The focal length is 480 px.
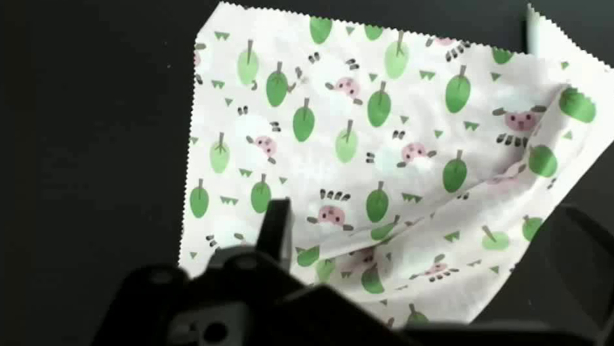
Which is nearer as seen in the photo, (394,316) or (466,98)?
(466,98)

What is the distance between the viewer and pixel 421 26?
9.50 inches

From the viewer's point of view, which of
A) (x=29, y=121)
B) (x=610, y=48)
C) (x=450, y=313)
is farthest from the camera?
(x=29, y=121)

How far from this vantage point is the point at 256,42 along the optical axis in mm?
263

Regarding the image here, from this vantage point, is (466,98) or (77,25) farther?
(77,25)

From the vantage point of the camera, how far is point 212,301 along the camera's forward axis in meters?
0.11

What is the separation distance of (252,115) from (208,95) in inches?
1.10

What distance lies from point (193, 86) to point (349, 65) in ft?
0.30

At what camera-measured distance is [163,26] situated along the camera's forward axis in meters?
0.27

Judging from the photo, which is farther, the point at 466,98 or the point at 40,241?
the point at 40,241

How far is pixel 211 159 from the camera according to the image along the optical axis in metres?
0.29

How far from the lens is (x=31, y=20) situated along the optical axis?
28.9cm

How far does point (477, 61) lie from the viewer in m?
0.24

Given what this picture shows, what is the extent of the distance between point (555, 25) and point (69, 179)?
0.956 ft

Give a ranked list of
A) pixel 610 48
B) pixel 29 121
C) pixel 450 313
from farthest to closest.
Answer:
pixel 29 121 → pixel 450 313 → pixel 610 48

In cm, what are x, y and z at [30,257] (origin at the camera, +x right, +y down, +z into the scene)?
(-18.5, 5.7, 33.4)

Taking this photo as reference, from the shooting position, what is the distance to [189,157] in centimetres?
28.9

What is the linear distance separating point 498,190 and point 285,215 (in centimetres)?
12.2

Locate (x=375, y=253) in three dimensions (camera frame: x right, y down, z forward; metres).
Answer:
(0.038, 0.045, 0.267)

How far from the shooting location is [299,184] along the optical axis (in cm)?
27.6

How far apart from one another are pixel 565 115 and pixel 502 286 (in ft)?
0.35

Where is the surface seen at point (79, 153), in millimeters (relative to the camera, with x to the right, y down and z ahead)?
(-140, -12, 305)

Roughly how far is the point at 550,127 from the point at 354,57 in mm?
102
